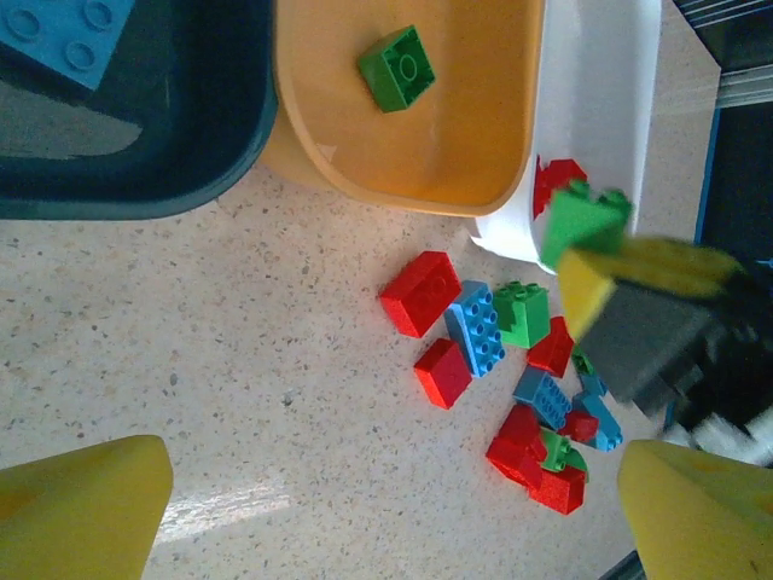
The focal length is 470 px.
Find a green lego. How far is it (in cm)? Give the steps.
Position in the image: (395, 67)
Endpoints: (383, 39), (413, 101)
Size in the image = √((413 − 383)² + (101 − 39)²) = 69 px
Actual size ≈ 3.5 cm
Depth = focal length × actual size ÷ size in the image = 470 × 3.5 ÷ 69 = 23.8 cm
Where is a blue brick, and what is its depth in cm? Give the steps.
Position in the image: (471, 317)
Endpoints: (463, 282), (483, 374)
Size in the image = √((483 − 463)² + (374 − 282)²) = 94 px
Actual size ≈ 6.8 cm
Depth = focal length × actual size ÷ size in the image = 470 × 6.8 ÷ 94 = 34.0 cm
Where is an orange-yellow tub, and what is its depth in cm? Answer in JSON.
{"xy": [443, 156], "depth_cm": 29.8}
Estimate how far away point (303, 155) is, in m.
0.17
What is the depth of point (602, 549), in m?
0.59
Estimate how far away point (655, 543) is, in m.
0.08
